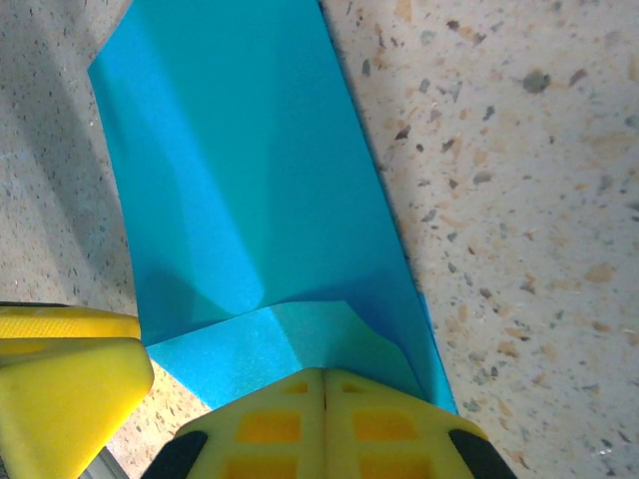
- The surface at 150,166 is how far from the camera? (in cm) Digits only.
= 12.5
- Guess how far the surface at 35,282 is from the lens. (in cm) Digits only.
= 21.3
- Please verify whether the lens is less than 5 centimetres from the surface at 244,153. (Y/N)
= N
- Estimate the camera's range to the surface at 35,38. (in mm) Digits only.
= 166
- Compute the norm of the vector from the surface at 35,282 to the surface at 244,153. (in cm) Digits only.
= 18.5
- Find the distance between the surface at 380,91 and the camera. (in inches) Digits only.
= 3.0
